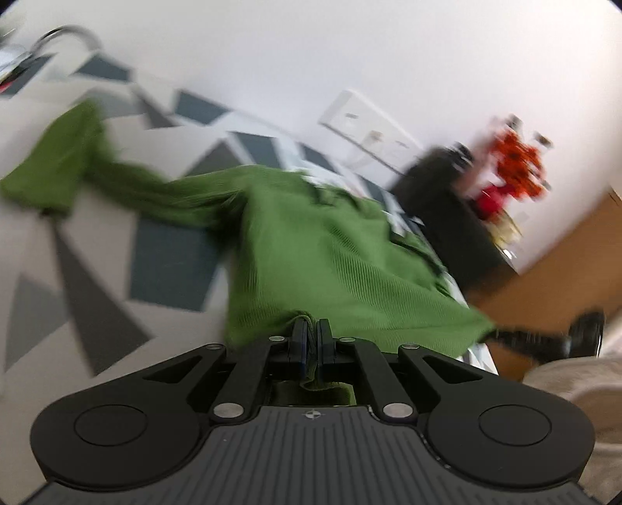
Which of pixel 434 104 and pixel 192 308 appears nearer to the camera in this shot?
pixel 192 308

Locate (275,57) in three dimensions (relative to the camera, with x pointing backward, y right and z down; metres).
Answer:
(-0.436, -0.066, -0.362)

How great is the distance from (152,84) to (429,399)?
0.54 m

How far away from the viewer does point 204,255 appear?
9.81 inches

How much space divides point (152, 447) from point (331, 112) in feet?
2.03

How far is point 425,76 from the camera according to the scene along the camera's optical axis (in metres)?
0.52

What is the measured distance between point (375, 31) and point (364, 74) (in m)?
0.10

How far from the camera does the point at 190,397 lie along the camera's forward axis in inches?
2.52

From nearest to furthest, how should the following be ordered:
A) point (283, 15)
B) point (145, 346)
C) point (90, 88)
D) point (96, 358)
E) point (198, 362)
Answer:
point (198, 362)
point (96, 358)
point (145, 346)
point (90, 88)
point (283, 15)

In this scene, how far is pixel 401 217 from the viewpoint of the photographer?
70.5cm

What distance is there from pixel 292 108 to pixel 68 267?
50.1cm

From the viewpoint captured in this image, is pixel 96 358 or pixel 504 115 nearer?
pixel 96 358

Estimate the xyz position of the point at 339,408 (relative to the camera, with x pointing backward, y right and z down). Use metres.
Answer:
(-0.061, 0.006, 0.036)

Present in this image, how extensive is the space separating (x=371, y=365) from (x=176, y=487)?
63mm

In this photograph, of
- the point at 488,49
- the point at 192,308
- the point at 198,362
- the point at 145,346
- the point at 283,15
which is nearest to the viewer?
the point at 198,362

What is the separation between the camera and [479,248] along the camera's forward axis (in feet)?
2.25

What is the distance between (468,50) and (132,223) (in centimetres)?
73.5

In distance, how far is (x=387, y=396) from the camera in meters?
0.07

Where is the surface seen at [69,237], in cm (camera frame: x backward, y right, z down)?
(-16.3, -18.4, -1.4)

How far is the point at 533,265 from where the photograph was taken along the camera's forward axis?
1841 millimetres

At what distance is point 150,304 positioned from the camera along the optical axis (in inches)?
7.27

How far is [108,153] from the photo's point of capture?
19.9 centimetres

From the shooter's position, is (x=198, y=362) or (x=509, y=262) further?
(x=509, y=262)
